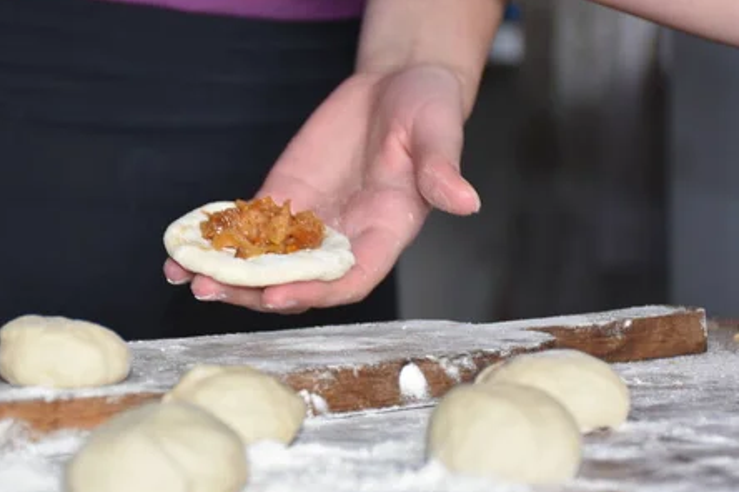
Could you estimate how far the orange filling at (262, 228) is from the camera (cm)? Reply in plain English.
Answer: The orange filling at (262, 228) appears at a camera distance of 99.7cm.
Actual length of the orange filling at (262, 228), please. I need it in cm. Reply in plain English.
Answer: Tip to tip, the orange filling at (262, 228) measures about 6.0cm.
